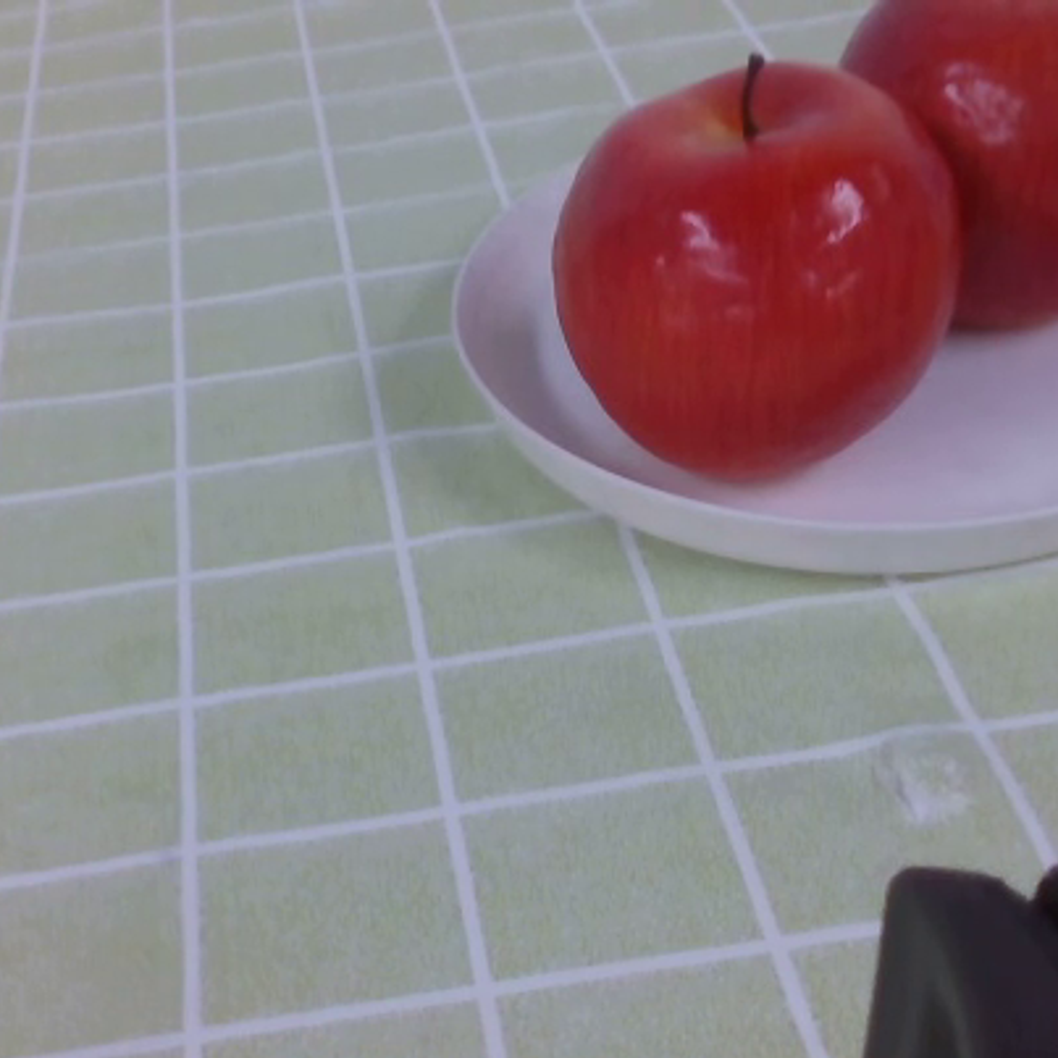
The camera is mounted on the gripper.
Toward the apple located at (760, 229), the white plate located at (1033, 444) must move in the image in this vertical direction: up.
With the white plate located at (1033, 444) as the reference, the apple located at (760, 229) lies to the left in the picture.
